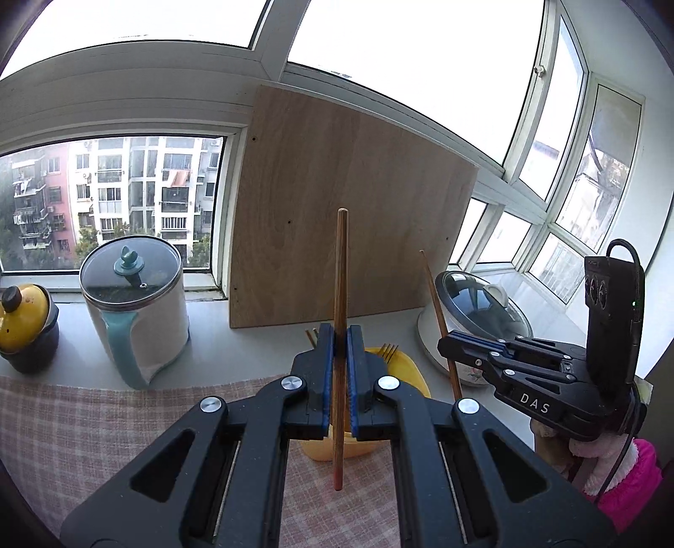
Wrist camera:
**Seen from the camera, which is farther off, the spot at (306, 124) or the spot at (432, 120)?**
The spot at (432, 120) sits farther back.

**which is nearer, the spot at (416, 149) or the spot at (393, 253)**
Looks like the spot at (416, 149).

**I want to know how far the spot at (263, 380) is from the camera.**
Roughly 37.4 cm.

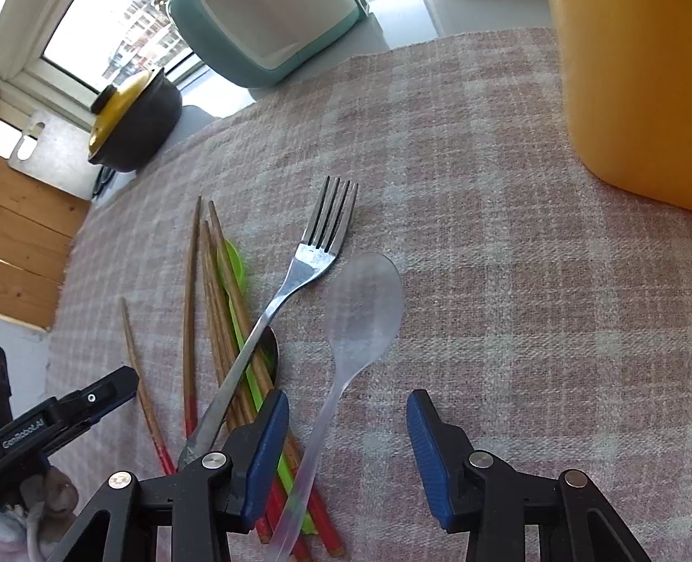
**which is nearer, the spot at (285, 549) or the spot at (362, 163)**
Looks like the spot at (285, 549).

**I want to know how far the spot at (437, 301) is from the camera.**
Roughly 13.4 cm.

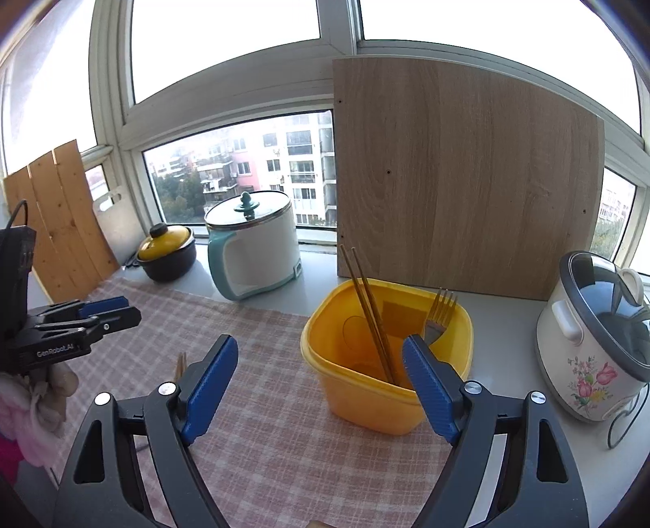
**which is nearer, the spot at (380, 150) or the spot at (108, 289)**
Looks like the spot at (380, 150).

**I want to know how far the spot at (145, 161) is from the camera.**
Roughly 61.4 cm.

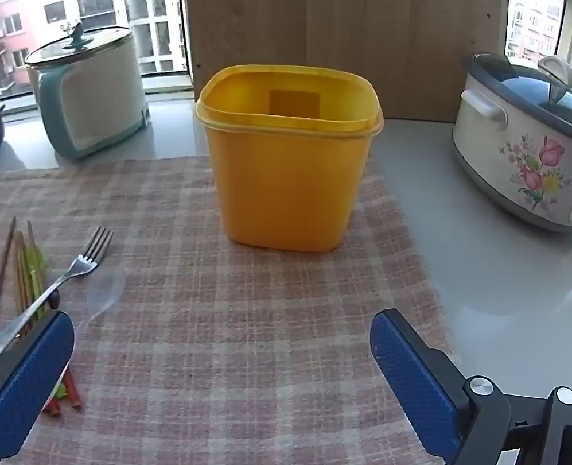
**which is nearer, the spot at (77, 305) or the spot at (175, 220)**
Looks like the spot at (77, 305).

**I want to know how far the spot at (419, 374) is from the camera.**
Roughly 8.3 cm.

